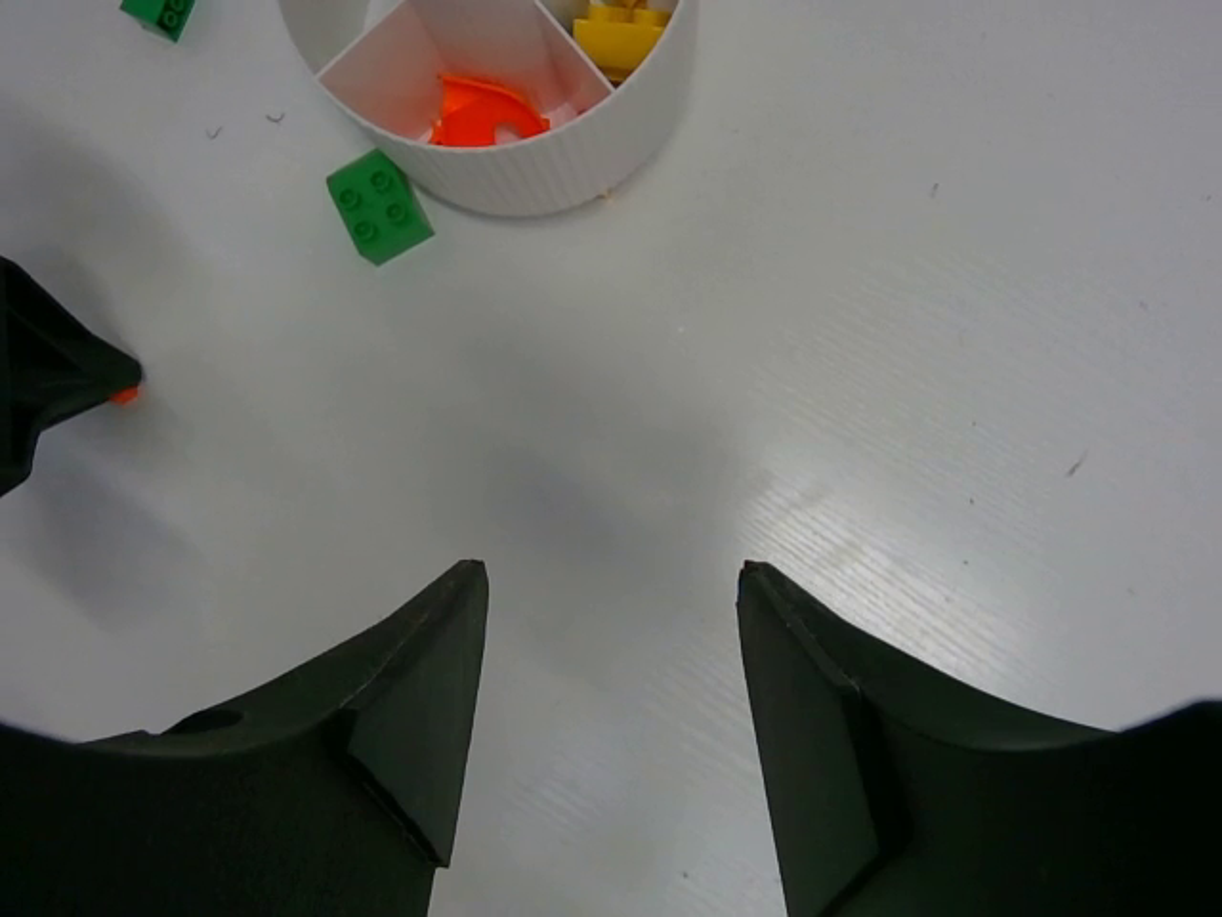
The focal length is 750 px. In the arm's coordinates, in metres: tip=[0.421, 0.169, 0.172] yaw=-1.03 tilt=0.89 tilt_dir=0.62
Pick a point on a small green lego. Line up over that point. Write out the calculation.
Small green lego: at (371, 191)
Going straight down, the gripper lands at: (659, 530)
Error right in the image ~ -0.125 m
Error up in the image ~ 0.151 m
Image right, in the arm's axes = (cos(yaw), sin(yaw)) = (cos(-1.03), sin(-1.03)) = (0.515, -0.857)
Image up, in the arm's axes = (-sin(yaw), cos(yaw)) = (0.857, 0.515)
Move = error right * image right + error up * image up = -0.125 * (0.515, -0.857) + 0.151 * (0.857, 0.515) = (0.065, 0.185) m
Target = tip + move = (0.421, 0.169) + (0.065, 0.185) = (0.486, 0.354) m
Distance to move = sqrt(0.065**2 + 0.185**2) = 0.196 m
Already lined up (within 0.02 m)? 0.196 >= 0.02, so no
